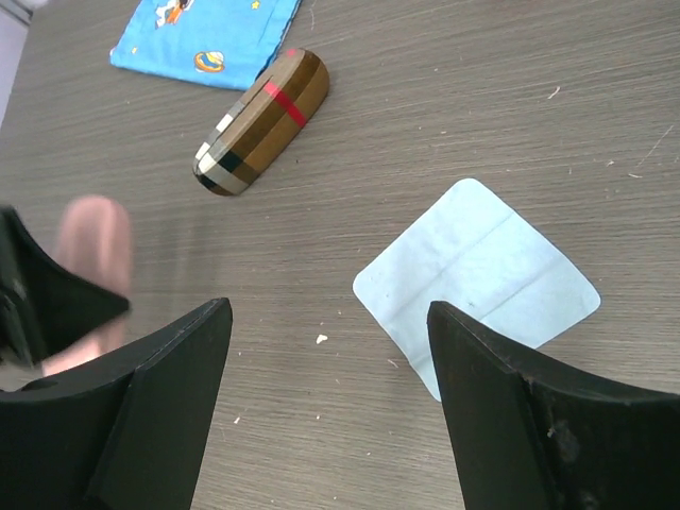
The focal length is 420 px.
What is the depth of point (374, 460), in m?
0.314
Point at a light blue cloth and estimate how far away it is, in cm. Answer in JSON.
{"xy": [214, 43], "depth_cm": 49.0}
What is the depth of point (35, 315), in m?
0.248
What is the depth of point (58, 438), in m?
0.058
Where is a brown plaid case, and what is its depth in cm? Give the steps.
Position in the image: (274, 108)
Edge pixels: (206, 186), (319, 59)
Apparent size = √((319 - 206)² + (186 - 59)²) = 170 px
True size ≈ 15.5 cm
Distance from the camera = focal length × true size / apparent size = 420 × 15.5 / 170 = 38.3 cm
